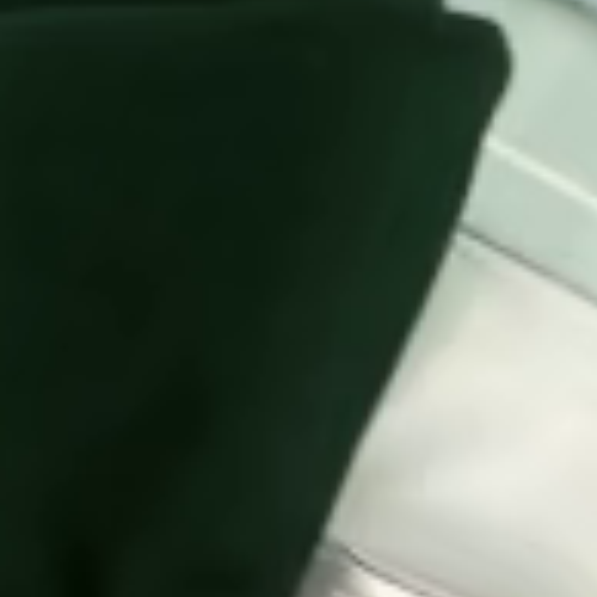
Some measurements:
Q: Say the depth of the spot at (563, 501). (in mm) No need to be exact. Just the number.
A: 412
Q: Let me know the depth of the spot at (526, 64). (in mm) No need to be exact. Just the number.
A: 384
Q: Report the point-to-point distance between the spot at (526, 64) and the spot at (581, 347). (in mm) No need to be exact. Just the number.
A: 79
Q: Tell me how far it is between the spot at (563, 501) and the spot at (384, 575). (in mm) No need to be exact. Just the number.
A: 55
Q: What depth does the camera see the spot at (384, 575) at? (in mm) No need to be exact. Just the number.
A: 411
Q: Looking at this photo, what's the depth of the spot at (593, 175)? (in mm) No need to be exact. Just the number.
A: 388
Q: In this picture, how far from the camera is the spot at (520, 526)? (in mm) No need to be exact. Just the number.
A: 413
Q: From the camera, how far is the spot at (581, 347)? (in mm) No need to be exact. Just the number.
A: 401
